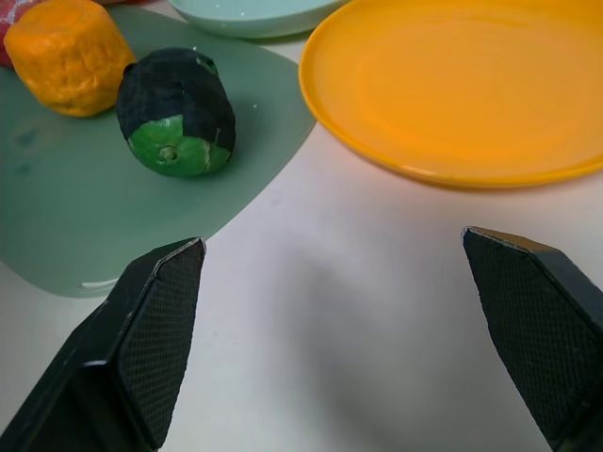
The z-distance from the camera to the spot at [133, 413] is 6.0 centimetres.
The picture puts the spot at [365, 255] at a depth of 16.3 centimetres.
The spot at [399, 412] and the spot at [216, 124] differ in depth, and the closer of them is the spot at [399, 412].
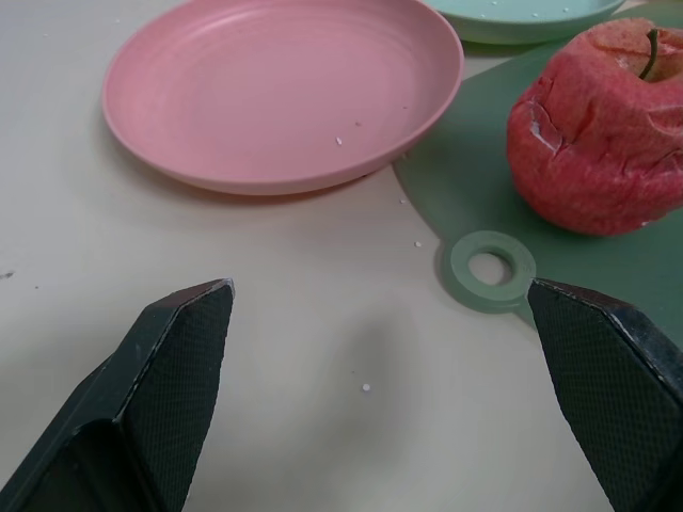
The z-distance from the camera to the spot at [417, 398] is 14.4 centimetres.
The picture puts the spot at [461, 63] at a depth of 21.5 centimetres.
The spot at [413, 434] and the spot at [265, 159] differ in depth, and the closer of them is the spot at [413, 434].
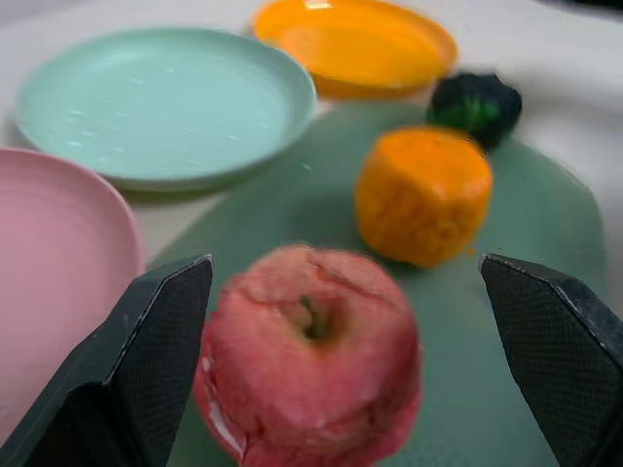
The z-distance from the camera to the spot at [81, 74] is 29.6 centimetres.
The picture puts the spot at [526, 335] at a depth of 8.1 centimetres.
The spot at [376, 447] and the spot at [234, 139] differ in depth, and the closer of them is the spot at [376, 447].
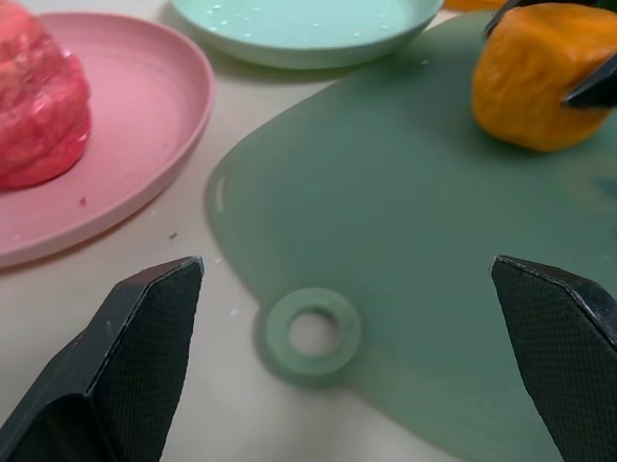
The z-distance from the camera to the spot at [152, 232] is 18.6 centimetres.
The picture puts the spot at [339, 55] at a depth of 25.6 centimetres.
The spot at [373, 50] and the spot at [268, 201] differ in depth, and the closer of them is the spot at [268, 201].
